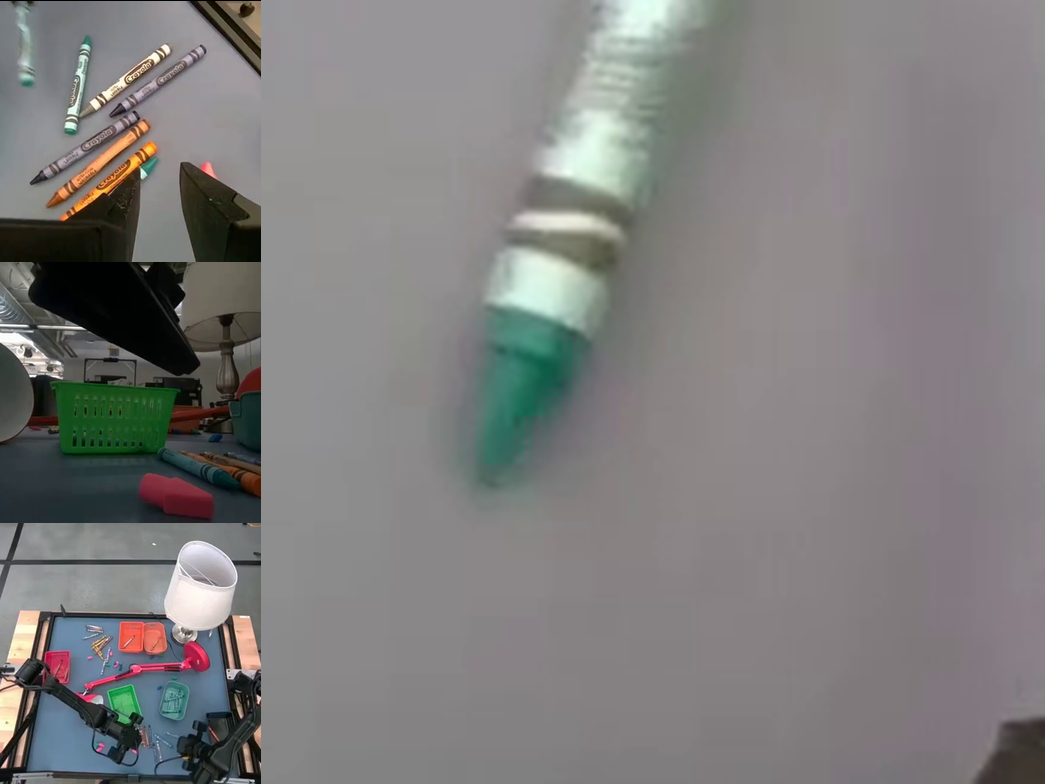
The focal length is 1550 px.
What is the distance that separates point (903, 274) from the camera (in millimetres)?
140

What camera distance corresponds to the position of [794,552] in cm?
13.6

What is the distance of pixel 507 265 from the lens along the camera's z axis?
135 mm

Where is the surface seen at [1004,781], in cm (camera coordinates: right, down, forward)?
(2.0, 2.2, 8.6)

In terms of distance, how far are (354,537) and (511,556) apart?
0.041ft

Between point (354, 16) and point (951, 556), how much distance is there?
0.068 m

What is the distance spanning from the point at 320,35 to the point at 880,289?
51 millimetres

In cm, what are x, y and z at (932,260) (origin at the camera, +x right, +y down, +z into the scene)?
(2.5, -1.2, 14.1)

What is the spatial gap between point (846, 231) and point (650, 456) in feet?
0.088

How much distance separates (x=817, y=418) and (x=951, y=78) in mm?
34

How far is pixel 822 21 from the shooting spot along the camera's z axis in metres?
0.143

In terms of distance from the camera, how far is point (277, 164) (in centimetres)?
13.8

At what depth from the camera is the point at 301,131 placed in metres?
0.138

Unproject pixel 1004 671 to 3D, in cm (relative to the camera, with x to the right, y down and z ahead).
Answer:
(3.1, 2.5, 13.6)

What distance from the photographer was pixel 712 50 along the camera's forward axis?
14.2 centimetres

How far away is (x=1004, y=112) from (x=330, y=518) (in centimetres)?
6.9

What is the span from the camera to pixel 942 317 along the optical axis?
5.52 inches

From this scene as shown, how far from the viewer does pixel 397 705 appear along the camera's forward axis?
132 millimetres
